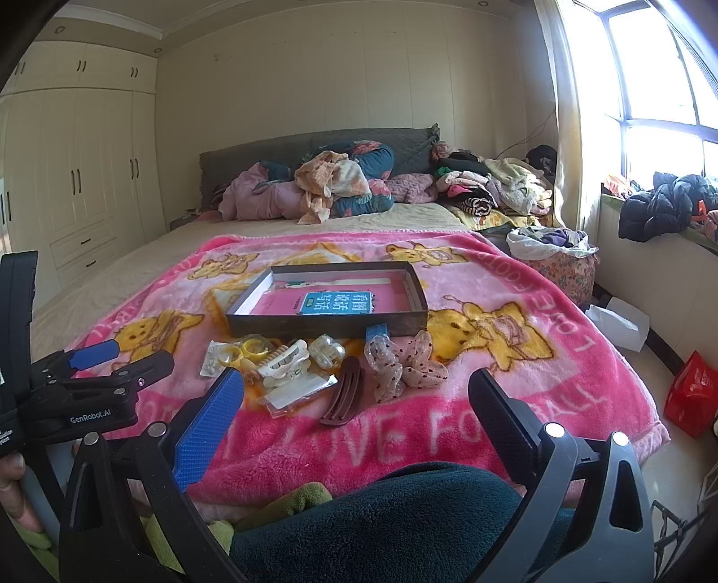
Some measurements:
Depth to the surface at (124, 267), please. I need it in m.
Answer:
0.95m.
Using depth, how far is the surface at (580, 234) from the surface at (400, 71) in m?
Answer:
2.04m.
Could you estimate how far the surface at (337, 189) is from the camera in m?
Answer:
1.37m.
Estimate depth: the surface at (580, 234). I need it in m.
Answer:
1.18m.
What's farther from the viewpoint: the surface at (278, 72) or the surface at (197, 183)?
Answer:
The surface at (197, 183).
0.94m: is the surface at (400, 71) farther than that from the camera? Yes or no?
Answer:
Yes.
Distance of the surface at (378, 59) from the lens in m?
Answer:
1.84m.
